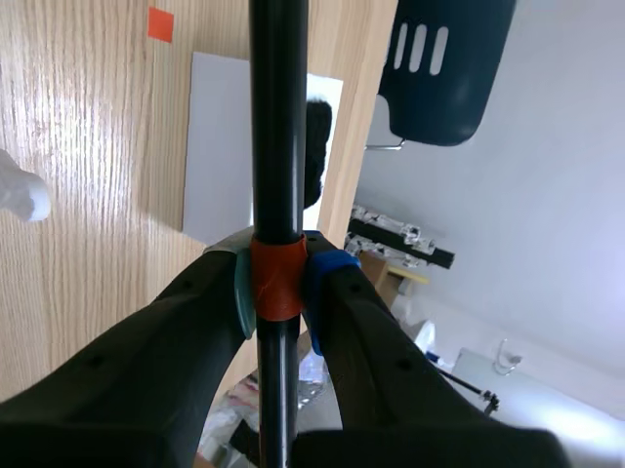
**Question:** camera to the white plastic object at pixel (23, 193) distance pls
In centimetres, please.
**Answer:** 18.4 centimeters.

